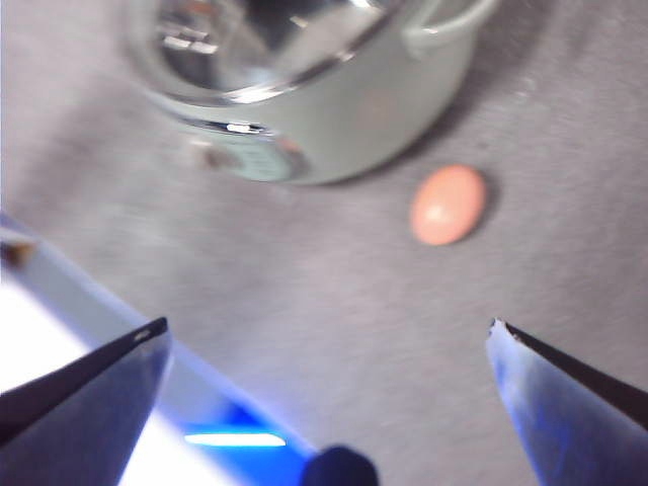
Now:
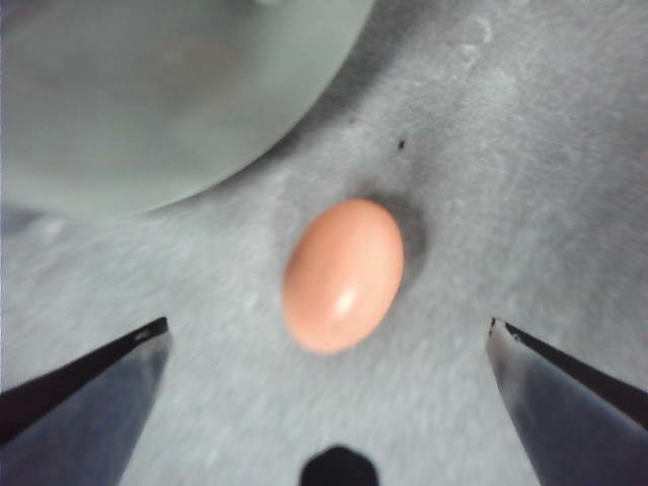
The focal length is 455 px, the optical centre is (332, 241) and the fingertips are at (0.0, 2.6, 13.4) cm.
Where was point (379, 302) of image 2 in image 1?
[466, 218]
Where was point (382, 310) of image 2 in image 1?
[468, 224]
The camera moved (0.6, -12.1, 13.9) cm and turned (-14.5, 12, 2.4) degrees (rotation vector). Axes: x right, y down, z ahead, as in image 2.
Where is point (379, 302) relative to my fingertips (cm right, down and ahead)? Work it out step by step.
Same point in image 1: (466, 218)
Lens distortion: small
Without the rotation = (466, 218) rotated by (14.5, -12, -2.4) degrees = (367, 98)
Disparity in y = 98 − 302 = -204 px
Pixels from centre = 98 − 241 = -143 px
Depth = (focal length × move down − pixels from centre × move ahead) ÷ disparity = (455 × (-12.1) − (-143) × 13.9) ÷ (-204) = (-5505.5 − (-1987.7)) ÷ (-204) = -3517.8 ÷ (-204) = 17.2 cm
Right of the camera = (x − centre x) × depth ÷ focal length = (379 − 332) × 17.2 ÷ 455 = 1.8 cm
Down from the camera = (y − centre y) × depth ÷ focal length = (302 − 241) × 17.2 ÷ 455 = 2.3 cm
From the fingertips = (right, down, depth) − fingertips = (1.8, 2.3, 17.2) − (0.0, 2.6, 13.4) = (1.8, -0.3, 3.8) cm
If I closed now, would that point be between the fingertips? no
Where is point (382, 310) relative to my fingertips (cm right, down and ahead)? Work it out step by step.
Same point in image 1: (468, 224)
Lens distortion: small
Without the rotation = (468, 224) rotated by (14.5, -12, -2.4) degrees = (369, 104)
Disparity in y = 104 − 310 = -206 px
Pixels from centre = 104 − 241 = -137 px
Depth = (focal length × move down − pixels from centre × move ahead) ÷ disparity = (455 × (-12.1) − (-137) × 13.9) ÷ (-206) = (-5505.5 − (-1904.3)) ÷ (-206) = -3601.2 ÷ (-206) = 17.5 cm
Right of the camera = (x − centre x) × depth ÷ focal length = (382 − 332) × 17.5 ÷ 455 = 1.9 cm
Down from the camera = (y − centre y) × depth ÷ focal length = (310 − 241) × 17.5 ÷ 455 = 2.7 cm
From the fingertips = (right, down, depth) − fingertips = (1.9, 2.7, 17.5) − (0.0, 2.6, 13.4) = (1.9, 0.1, 4.1) cm
If I closed now, would that point be between the fingertips? no
